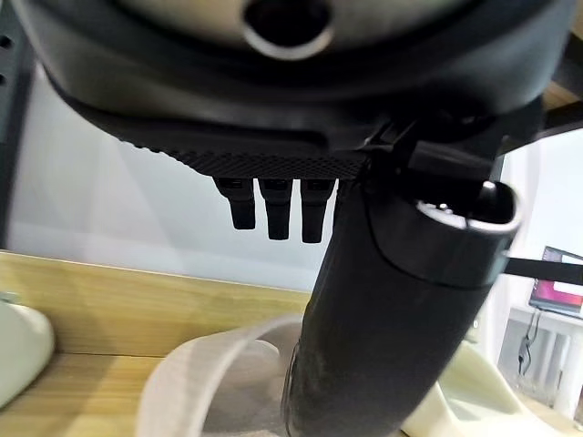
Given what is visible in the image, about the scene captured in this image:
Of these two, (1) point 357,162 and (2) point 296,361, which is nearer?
(1) point 357,162

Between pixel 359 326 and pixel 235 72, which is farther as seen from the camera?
pixel 359 326

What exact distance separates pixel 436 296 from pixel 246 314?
0.268m

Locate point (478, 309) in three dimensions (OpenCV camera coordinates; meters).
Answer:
(0.042, 0.020, 0.068)

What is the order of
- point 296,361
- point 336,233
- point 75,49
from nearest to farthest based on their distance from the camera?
1. point 75,49
2. point 336,233
3. point 296,361

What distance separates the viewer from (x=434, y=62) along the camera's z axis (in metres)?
0.047

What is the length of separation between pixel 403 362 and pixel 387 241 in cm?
3.7

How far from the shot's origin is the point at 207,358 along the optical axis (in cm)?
16.7

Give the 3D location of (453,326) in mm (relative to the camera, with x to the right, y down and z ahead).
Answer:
(36, 24, 68)

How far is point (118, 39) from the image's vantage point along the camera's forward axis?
1.75 inches

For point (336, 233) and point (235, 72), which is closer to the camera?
point (235, 72)

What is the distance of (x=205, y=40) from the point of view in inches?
1.84

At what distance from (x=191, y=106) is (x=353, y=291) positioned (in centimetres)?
5.5

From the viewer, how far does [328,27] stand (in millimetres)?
44

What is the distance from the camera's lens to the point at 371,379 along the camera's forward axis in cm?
8.1

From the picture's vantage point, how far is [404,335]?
0.070 m

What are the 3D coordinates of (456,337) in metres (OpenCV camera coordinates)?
(0.038, 0.027, 0.070)

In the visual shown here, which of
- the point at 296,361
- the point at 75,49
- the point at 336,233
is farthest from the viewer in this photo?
the point at 296,361

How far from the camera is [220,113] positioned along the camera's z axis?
0.056 meters

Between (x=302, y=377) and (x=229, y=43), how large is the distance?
100 mm

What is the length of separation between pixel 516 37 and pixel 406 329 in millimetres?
61

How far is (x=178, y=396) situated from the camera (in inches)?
6.09
